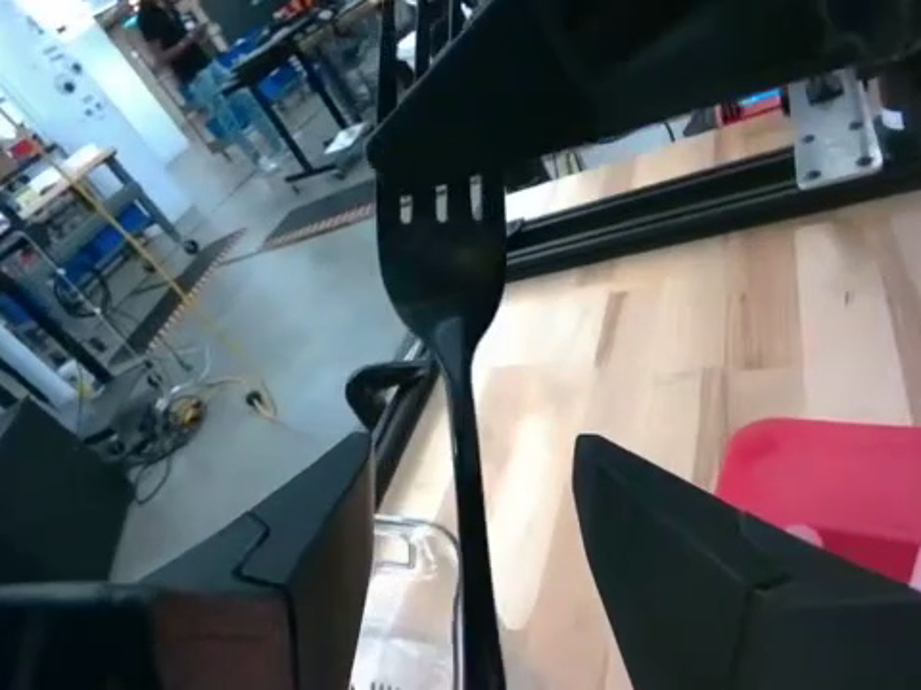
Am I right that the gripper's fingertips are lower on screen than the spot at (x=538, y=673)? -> no
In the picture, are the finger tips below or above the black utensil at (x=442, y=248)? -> below
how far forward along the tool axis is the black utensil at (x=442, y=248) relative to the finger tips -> 0.7 inches
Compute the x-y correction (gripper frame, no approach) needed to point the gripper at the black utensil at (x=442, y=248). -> 0.2 inches to the left / 1.3 inches up
